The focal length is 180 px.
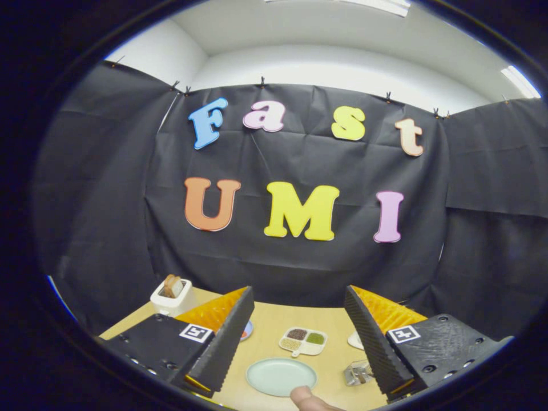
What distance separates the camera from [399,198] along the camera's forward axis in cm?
80.1

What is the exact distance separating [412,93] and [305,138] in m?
1.013

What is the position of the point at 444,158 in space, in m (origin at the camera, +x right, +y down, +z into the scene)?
(1.019, -0.353, 0.714)

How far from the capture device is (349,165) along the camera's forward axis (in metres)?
0.860

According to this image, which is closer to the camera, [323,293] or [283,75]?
[323,293]

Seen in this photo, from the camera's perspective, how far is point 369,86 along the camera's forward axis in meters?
0.856

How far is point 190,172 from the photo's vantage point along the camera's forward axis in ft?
2.982

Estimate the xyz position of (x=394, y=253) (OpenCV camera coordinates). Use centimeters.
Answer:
(63.1, 29.5, 79.3)

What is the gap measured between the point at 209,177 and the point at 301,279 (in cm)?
75.8

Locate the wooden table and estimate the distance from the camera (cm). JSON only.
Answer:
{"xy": [330, 319], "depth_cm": 62.4}

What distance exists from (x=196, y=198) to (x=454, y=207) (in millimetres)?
1407

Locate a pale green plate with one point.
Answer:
(281,376)

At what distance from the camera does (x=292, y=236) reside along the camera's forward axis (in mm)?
869

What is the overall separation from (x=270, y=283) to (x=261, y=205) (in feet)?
1.486

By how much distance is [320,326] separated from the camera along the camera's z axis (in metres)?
0.577

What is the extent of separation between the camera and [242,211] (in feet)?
2.920

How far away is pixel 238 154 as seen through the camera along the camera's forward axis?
2.952 feet

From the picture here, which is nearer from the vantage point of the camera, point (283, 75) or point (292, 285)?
point (292, 285)
